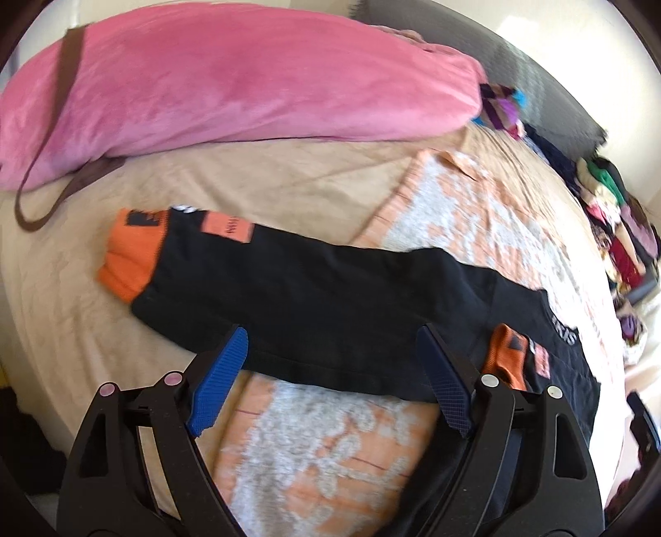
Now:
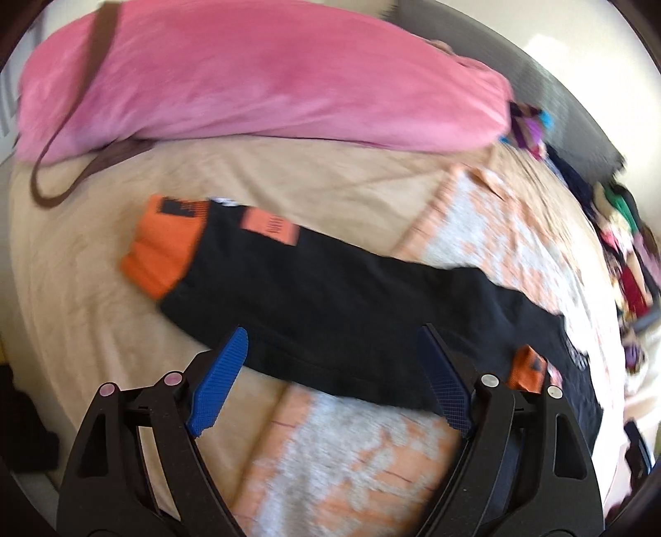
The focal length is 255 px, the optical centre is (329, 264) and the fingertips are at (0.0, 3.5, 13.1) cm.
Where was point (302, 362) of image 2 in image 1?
[261, 352]
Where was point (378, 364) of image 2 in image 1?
[335, 351]
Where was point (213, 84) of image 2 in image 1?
[171, 99]
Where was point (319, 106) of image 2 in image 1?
[273, 108]
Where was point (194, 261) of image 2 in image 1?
[159, 266]
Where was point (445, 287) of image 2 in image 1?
[406, 271]
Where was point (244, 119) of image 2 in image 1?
[204, 128]
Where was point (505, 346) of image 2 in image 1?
[477, 326]
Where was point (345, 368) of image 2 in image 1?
[302, 356]
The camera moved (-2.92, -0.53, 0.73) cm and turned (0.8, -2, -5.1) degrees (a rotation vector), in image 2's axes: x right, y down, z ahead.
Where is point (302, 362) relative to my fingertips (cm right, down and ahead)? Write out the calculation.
In image 1: (261, 352)
Lens distortion: too large to triangulate
Depth ≈ 15.5 cm
Right of the camera ≈ -1.8 cm
Down from the camera ≈ 6.3 cm
Offset = (right, down, depth) - fingertips = (-1.8, 6.3, 15.5) - (0.0, 3.5, 13.1) = (-1.8, 2.8, 2.4) cm
Between the fingers? no
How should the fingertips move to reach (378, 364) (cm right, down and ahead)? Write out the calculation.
In image 1: (335, 351)
Lens distortion: too large to triangulate
Depth ≈ 16.4 cm
Right of the camera ≈ 3.3 cm
Down from the camera ≈ 7.0 cm
Offset = (right, down, depth) - fingertips = (3.3, 7.0, 16.4) - (0.0, 3.5, 13.1) = (3.3, 3.5, 3.3) cm
Between the fingers? no
